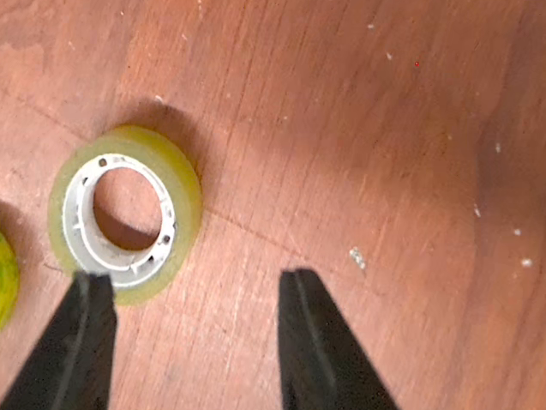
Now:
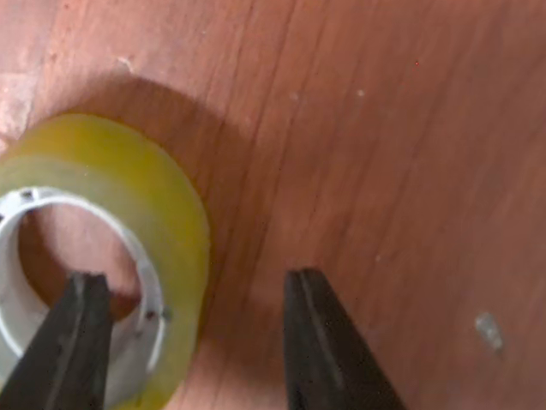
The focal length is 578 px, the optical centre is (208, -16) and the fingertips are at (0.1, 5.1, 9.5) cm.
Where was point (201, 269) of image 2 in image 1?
[195, 212]
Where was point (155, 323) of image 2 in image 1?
[167, 241]
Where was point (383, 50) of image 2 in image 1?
[296, 94]
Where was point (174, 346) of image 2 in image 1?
[177, 252]
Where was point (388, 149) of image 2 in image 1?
[300, 149]
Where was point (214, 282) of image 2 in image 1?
[202, 219]
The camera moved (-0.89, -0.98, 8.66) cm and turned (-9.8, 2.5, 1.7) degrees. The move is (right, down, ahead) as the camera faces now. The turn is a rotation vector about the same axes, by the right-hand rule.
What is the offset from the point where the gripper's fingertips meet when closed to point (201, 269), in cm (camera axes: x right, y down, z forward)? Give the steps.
Same point in image 1: (195, 212)
Lens distortion: small
Corrected for the turn = (195, 212) rotated by (9.8, -2.5, -1.7) degrees = (176, 105)
Parallax in y = 105 - 269 = -164 px
Pixels from centre = 105 - (-16) = 121 px
Depth = (focal length * move down - pixels from centre * move ahead) / parallax = (578 * (-0.98) - 121 * 8.66) / (-164) = (-566.44 - 1047.86) / (-164) = -1614.3 / (-164) = 9.8 cm
Right of the camera ≈ -0.1 cm
Down from the camera ≈ 4.6 cm
Offset = (right, down, depth) - fingertips = (-0.1, 4.6, 9.8) - (0.1, 5.1, 9.5) = (-0.2, -0.5, 0.3) cm
Would closing now pinch that exact spot? maybe
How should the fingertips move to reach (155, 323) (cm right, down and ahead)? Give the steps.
Same point in image 1: (167, 241)
Lens distortion: small
Corrected for the turn = (167, 241) rotated by (9.8, -2.5, -1.7) degrees = (150, 132)
Parallax in y = 132 - 323 = -191 px
Pixels from centre = 132 - (-16) = 148 px
Depth = (focal length * move down - pixels from centre * move ahead) / parallax = (578 * (-0.98) - 148 * 8.66) / (-191) = (-566.44 - 1281.68) / (-191) = -1848.12 / (-191) = 9.7 cm
Right of the camera ≈ -0.9 cm
Down from the camera ≈ 5.3 cm
Offset = (right, down, depth) - fingertips = (-0.9, 5.3, 9.7) - (0.1, 5.1, 9.5) = (-1.0, 0.2, 0.2) cm
Would closing now pinch that exact spot? yes
